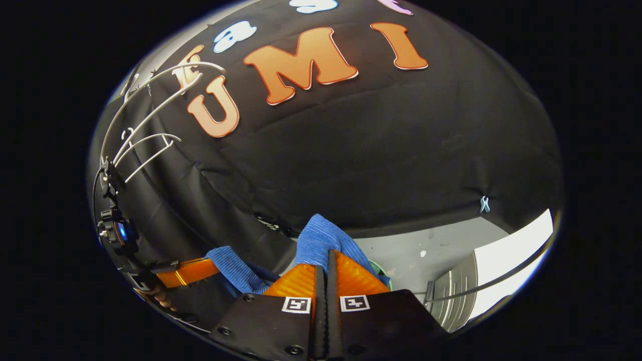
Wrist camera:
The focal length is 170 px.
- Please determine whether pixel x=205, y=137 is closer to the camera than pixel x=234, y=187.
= yes
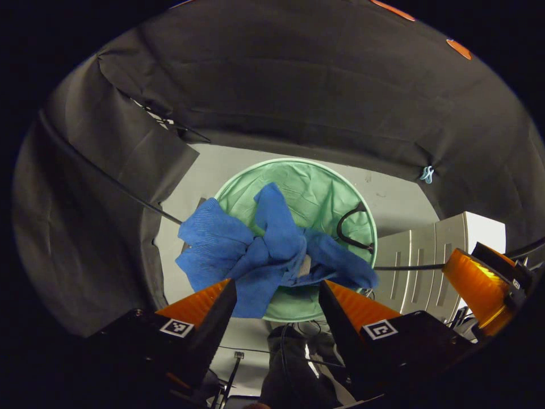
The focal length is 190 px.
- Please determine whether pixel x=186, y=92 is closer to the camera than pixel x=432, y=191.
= yes
